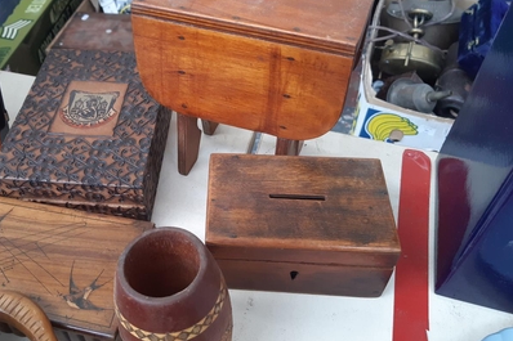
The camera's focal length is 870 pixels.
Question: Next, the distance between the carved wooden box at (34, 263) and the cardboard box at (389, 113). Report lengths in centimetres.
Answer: 62.4

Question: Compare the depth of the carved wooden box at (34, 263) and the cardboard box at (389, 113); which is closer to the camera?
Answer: carved wooden box

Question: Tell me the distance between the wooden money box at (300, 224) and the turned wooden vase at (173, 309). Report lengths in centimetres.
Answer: 21.5

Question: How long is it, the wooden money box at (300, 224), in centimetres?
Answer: 20.8

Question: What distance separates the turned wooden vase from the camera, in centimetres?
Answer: 75.3

